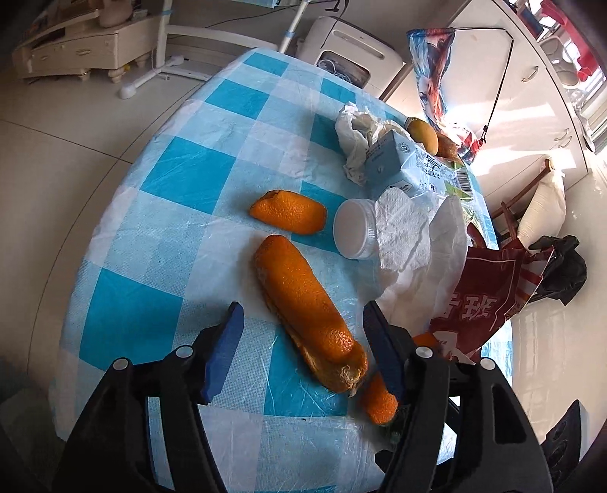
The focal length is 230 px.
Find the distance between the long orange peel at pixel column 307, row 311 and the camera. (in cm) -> Roughly 12.3 cm.
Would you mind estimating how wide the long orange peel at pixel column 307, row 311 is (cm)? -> I'd say 3.2 cm.
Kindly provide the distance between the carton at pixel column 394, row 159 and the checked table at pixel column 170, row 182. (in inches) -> 6.5 in
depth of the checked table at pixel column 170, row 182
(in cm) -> Roughly 13.7 cm from the viewpoint.
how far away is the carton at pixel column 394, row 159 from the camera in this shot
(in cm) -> Maybe 16.5 cm.
